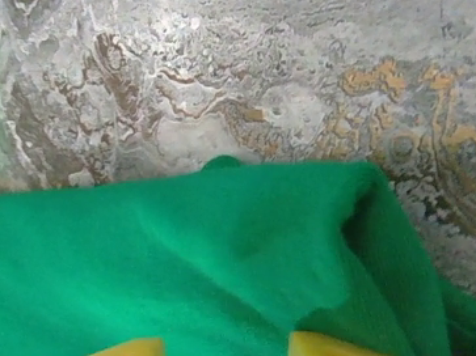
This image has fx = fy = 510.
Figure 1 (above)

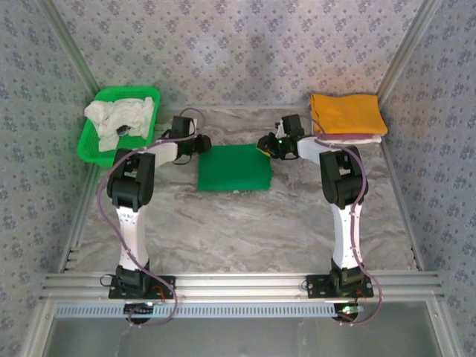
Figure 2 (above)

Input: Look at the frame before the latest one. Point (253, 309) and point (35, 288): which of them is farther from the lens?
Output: point (35, 288)
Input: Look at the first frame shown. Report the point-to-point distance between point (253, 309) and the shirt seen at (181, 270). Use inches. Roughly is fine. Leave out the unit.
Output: 1
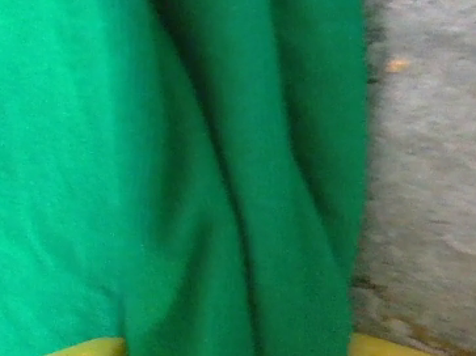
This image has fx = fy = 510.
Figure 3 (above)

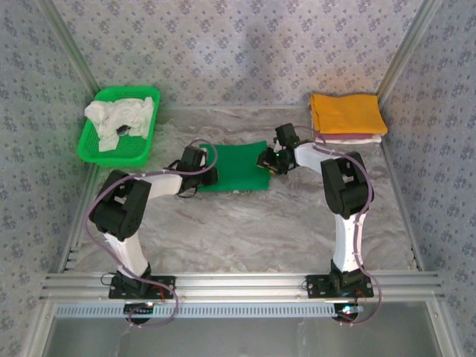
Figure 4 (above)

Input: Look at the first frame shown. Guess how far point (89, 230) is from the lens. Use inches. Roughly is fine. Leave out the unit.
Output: 6
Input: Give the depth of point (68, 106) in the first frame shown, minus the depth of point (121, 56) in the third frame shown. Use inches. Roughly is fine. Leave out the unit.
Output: 4
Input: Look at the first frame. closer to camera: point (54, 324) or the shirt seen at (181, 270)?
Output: shirt seen at (181, 270)
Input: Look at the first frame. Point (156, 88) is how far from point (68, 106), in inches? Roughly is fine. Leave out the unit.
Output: 2
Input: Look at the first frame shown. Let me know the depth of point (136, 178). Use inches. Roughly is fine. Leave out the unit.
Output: 6
